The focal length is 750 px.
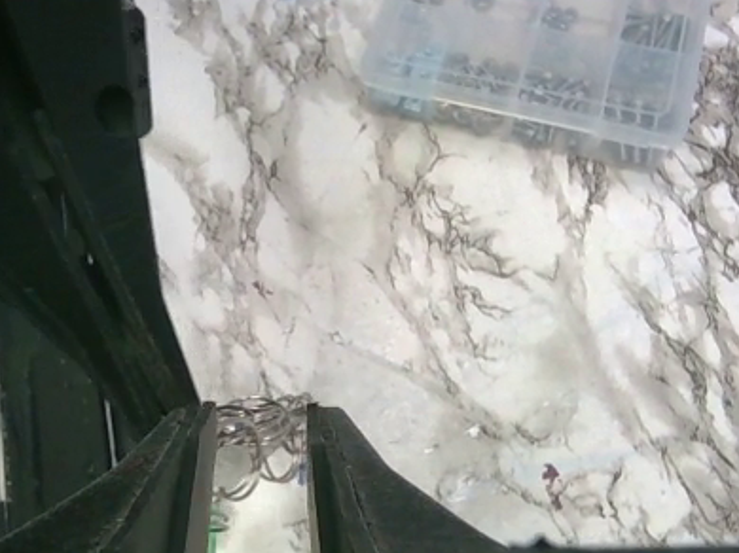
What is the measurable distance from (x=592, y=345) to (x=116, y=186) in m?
0.356

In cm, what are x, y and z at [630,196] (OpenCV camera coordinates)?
(16.2, -5.0, 49.1)

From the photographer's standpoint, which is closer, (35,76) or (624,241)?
(35,76)

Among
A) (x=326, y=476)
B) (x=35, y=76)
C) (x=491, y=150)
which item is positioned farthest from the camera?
(x=491, y=150)

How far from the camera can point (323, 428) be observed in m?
0.123

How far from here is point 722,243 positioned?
0.476 m

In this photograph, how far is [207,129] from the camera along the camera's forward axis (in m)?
0.517

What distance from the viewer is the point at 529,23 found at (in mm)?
543

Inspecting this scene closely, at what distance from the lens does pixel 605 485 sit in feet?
1.339

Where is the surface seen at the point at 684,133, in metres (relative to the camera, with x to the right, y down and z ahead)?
(0.184, -0.083, 0.465)

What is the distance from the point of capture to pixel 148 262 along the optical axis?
0.150 m

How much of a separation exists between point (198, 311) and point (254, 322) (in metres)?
0.037

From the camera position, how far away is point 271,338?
0.446m

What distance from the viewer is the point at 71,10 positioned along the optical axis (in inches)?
4.70

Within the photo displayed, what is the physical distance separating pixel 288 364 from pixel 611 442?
7.30 inches

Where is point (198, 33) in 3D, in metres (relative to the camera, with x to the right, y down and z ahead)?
(-0.129, -0.182, 0.557)

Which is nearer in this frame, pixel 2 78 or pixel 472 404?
pixel 2 78

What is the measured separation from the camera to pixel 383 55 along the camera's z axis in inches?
19.76

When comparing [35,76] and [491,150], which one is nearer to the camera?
[35,76]

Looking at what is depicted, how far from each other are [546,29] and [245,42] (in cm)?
21.3

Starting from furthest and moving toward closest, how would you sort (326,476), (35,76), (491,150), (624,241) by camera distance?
(491,150) > (624,241) > (35,76) > (326,476)

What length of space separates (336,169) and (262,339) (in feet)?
0.425

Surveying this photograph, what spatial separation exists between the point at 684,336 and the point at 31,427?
1.266 feet
